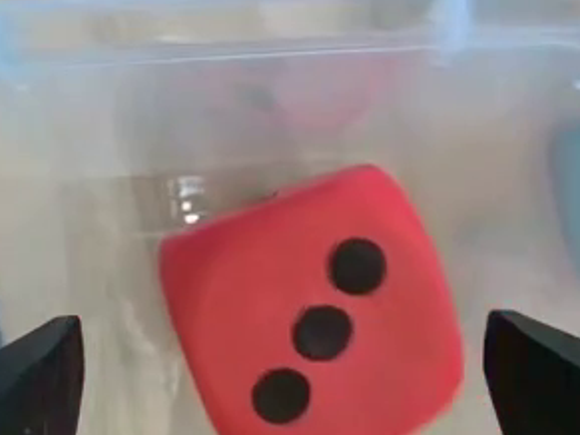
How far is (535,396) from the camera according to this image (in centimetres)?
9.3

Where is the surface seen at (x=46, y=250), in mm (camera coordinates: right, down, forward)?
(-101, 14, 263)

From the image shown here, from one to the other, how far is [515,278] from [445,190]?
1.88 inches

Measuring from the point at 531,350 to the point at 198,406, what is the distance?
0.201 meters

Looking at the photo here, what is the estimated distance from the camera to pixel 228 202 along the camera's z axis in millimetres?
268

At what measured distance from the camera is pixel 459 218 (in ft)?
0.909

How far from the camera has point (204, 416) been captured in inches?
10.69

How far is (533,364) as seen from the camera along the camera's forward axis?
9.4 centimetres

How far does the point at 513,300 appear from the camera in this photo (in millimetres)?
280

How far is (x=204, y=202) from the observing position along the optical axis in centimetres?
26.8

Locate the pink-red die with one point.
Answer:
(311, 344)

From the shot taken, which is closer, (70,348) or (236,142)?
(70,348)

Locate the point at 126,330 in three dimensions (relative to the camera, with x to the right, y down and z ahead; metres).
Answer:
(-0.069, 0.047, 0.268)

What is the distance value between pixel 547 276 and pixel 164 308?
0.161 meters

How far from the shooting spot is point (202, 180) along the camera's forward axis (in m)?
0.267

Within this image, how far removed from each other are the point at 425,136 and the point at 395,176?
0.067 ft
